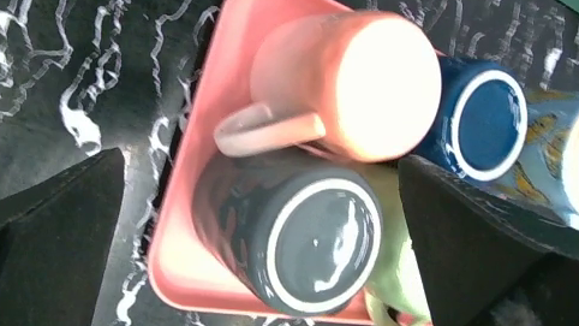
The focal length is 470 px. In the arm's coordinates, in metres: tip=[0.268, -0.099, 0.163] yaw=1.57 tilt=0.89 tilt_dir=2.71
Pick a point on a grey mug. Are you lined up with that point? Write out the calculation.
Grey mug: at (309, 242)
Where the gripper would land if lowered vertically: (151, 115)
Gap right in the picture ~ 0.059 m
Gap up in the picture ~ -0.058 m
Picture right, in the arm's axes = (cos(yaw), sin(yaw)) = (cos(1.57), sin(1.57)) = (0.001, 1.000)
Picture up, in the arm's axes = (-sin(yaw), cos(yaw)) = (-1.000, 0.001)
Move = gap right * picture right + gap up * picture up = 0.059 * (0.001, 1.000) + (-0.058) * (-1.000, 0.001) = (0.058, 0.059) m
Target = tip + move = (0.268, -0.099) + (0.058, 0.059) = (0.326, -0.040) m
Length of the move = sqrt(0.058**2 + 0.059**2) = 0.083 m
Lined up (within 0.02 m)? 0.083 >= 0.02, so no
